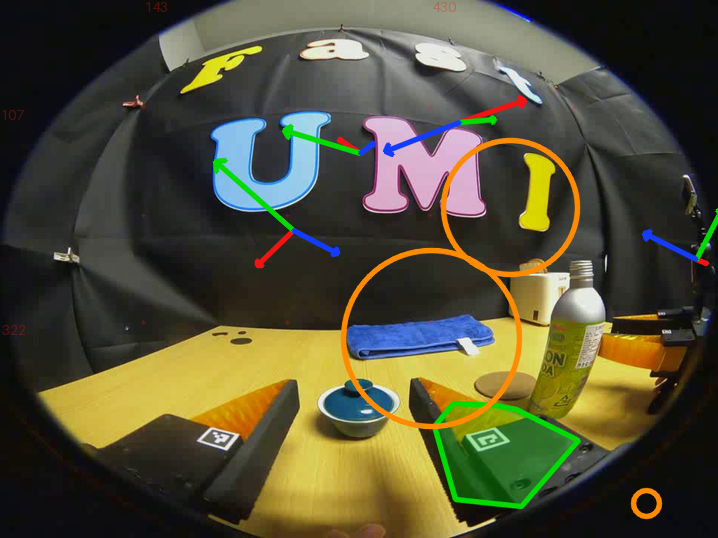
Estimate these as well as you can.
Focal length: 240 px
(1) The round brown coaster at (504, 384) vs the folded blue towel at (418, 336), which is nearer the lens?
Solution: Comparing the round brown coaster at (504, 384) and the folded blue towel at (418, 336), the smaller distance from the camera belongs to the round brown coaster.
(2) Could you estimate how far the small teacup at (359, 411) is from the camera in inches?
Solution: The camera is separated from the small teacup at (359, 411) by 6.8 in.
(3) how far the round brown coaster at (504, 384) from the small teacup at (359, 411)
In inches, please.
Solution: The actual distance between the round brown coaster at (504, 384) and the small teacup at (359, 411) is close to 8.9 in.
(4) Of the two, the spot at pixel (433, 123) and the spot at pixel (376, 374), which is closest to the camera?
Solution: Checking the spot at pixel (433, 123) against the spot at pixel (376, 374), the one with less depth is the spot at pixel (376, 374).
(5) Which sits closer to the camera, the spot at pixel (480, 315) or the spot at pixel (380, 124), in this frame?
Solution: Between the spot at pixel (480, 315) and the spot at pixel (380, 124), the one that comes first in depth is the spot at pixel (380, 124).
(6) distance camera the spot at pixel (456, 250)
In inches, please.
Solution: The image puts the spot at pixel (456, 250) at a depth of 24.2 in.
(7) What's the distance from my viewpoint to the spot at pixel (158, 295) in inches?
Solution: The spot at pixel (158, 295) sits 20.2 in from the camera.
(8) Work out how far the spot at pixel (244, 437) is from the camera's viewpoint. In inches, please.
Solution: Along the camera's viewing axis, the spot at pixel (244, 437) is 2.6 in out.
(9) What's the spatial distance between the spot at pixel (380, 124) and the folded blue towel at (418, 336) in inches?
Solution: distance from the spot at pixel (380, 124) to the folded blue towel at (418, 336) is roughly 24.9 in
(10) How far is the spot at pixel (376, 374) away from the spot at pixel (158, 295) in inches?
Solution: The direct distance between the spot at pixel (376, 374) and the spot at pixel (158, 295) works out to 25.4 in.
